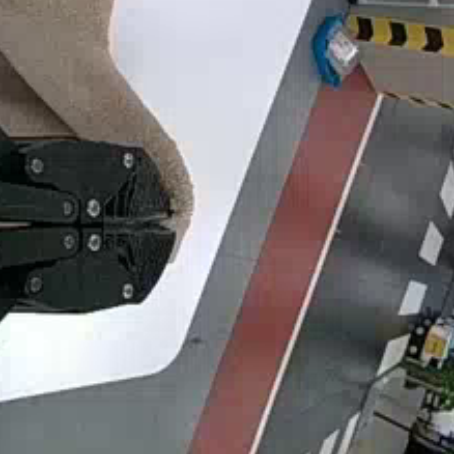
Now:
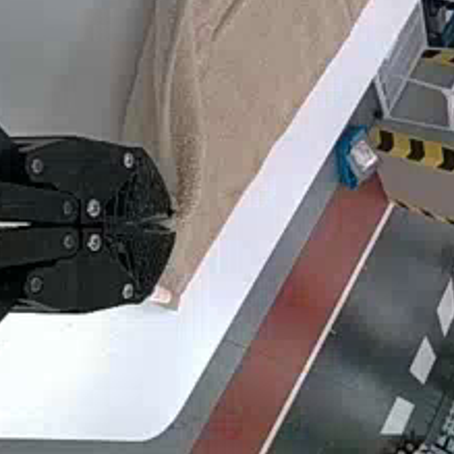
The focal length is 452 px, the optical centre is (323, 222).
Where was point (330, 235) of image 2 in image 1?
[321, 137]
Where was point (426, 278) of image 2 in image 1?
[426, 164]
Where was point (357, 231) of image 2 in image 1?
[348, 129]
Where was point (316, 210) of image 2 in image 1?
[302, 115]
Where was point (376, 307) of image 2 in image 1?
[379, 200]
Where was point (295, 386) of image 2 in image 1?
[310, 287]
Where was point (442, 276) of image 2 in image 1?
[442, 160]
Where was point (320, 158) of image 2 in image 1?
[278, 74]
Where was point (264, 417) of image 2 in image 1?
[285, 318]
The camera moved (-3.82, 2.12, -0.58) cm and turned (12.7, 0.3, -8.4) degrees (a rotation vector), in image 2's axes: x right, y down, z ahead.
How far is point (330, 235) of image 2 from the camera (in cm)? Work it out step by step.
Same point in image 1: (321, 137)
Lens distortion: small
With the camera's turn undone = (321, 137) rotated by (-12.7, -0.3, 8.4) degrees = (324, 238)
Parallax in x = 324 − 330 = -6 px, too small to triangulate
Estimated depth ≈ 265.2 cm
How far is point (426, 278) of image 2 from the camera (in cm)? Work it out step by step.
Same point in image 1: (426, 164)
Lens distortion: small
With the camera's turn undone = (426, 164) rotated by (-12.7, -0.3, 8.4) degrees = (424, 280)
Parallax in x = 424 − 426 = -2 px, too small to triangulate
Estimated depth ≈ 528.9 cm
